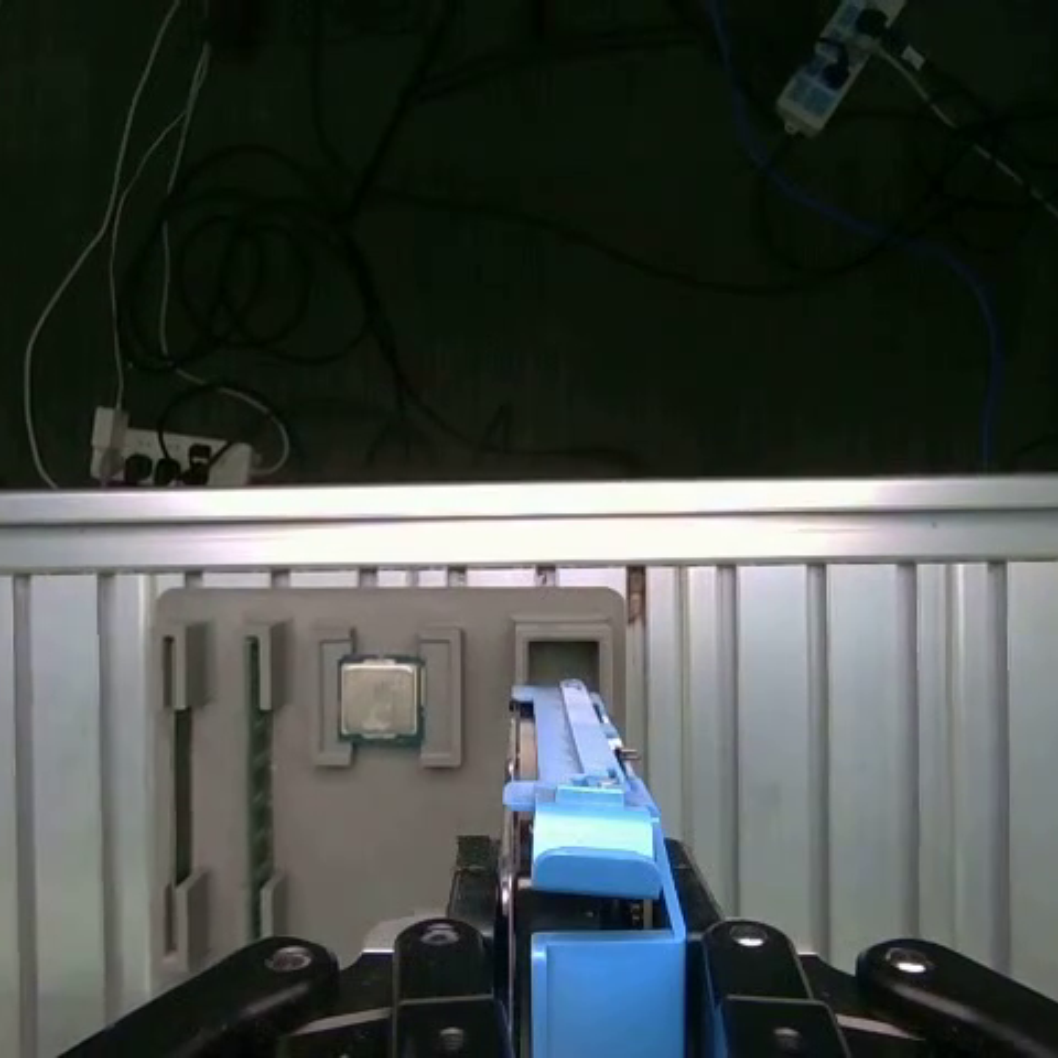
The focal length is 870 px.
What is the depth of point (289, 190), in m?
1.231
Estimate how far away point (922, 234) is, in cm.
121.5
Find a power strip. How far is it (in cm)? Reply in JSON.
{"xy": [825, 78], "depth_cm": 120.8}
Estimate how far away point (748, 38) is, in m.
1.210
